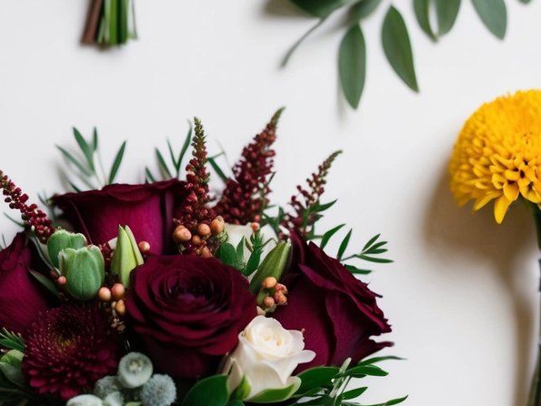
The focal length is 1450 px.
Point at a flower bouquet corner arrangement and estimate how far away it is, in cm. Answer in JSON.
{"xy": [167, 340], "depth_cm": 56.8}
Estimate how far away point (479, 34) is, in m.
0.69
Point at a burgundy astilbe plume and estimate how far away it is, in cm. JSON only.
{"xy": [250, 179], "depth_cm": 64.4}
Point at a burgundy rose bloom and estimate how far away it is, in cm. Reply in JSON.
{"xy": [330, 308], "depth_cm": 59.5}
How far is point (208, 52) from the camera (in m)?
0.69
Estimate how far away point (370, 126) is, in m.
0.69
